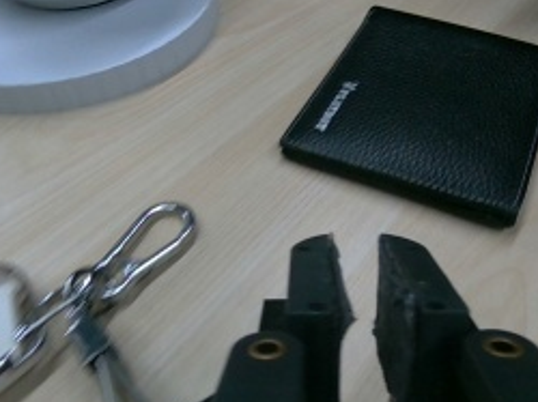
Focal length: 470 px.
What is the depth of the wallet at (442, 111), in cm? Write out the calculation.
Physical size ≈ 9.8 cm
Edge pixels: (327, 74), (536, 142)
Size in the image = √((536 - 327)² + (142 - 74)²) = 220 px
Depth = focal length × physical size / size in the image = 470 × 9.8 / 220 = 20.9 cm
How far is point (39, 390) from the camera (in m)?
0.139
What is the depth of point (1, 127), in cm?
20.4
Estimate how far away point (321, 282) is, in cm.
8.6
